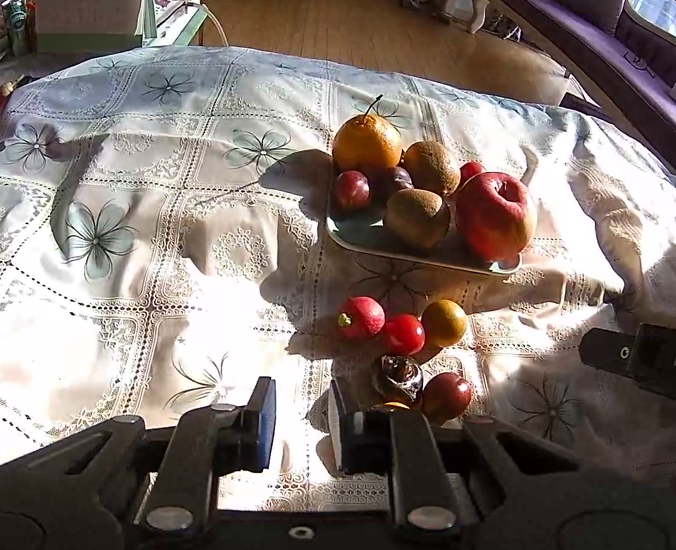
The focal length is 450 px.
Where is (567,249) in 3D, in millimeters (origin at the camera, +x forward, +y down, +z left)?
(419, -27, -239)

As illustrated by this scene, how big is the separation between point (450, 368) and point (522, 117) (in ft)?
1.844

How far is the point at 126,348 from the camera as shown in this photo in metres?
0.302

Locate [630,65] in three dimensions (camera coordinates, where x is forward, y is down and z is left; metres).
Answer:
(1.235, -0.756, -1.081)

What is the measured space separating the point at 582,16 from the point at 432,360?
2060mm

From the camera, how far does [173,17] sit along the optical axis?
89.0 cm

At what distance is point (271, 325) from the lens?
0.348m

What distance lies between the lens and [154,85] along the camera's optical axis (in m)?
0.496

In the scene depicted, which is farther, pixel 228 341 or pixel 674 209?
pixel 674 209

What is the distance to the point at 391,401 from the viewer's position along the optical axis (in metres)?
0.309

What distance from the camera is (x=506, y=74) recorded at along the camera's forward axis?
1.861 metres

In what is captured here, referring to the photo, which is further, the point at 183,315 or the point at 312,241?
the point at 312,241

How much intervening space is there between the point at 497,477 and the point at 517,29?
2.681 meters

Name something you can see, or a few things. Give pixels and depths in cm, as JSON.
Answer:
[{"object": "orange pear", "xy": [367, 143], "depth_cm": 40.1}, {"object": "pale green plate", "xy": [435, 257], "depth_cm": 38.7}, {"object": "tomato", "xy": [402, 334], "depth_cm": 33.9}, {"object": "desk calendar", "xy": [92, 4], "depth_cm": 63.1}, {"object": "dark mangosteen", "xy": [396, 374], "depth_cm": 31.2}]

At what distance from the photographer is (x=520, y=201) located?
1.182 ft

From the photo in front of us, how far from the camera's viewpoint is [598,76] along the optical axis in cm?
123.7

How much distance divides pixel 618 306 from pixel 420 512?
1.520 feet

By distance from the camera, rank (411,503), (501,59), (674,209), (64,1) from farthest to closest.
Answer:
(501,59) > (64,1) > (674,209) > (411,503)
